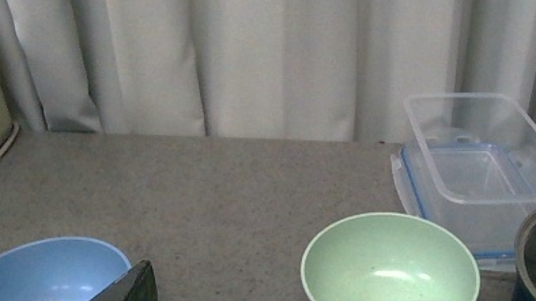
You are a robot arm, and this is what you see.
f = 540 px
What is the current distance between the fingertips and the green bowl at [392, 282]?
0.386 metres.
